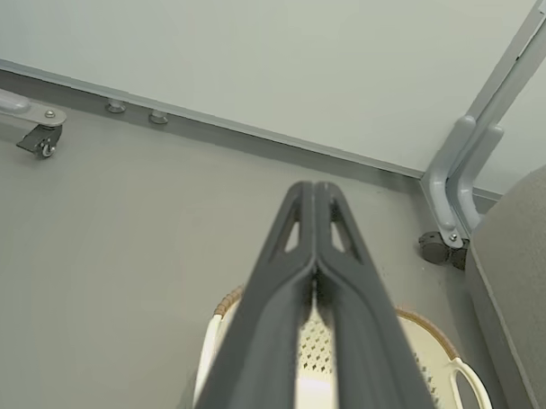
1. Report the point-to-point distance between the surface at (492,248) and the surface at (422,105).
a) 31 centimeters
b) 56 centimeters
a
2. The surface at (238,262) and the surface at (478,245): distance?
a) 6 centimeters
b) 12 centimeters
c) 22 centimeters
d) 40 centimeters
d
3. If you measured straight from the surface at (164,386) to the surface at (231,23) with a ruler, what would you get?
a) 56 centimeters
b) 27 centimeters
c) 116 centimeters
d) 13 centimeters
a
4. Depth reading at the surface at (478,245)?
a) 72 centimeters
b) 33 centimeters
a
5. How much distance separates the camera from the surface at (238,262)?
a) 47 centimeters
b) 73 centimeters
b
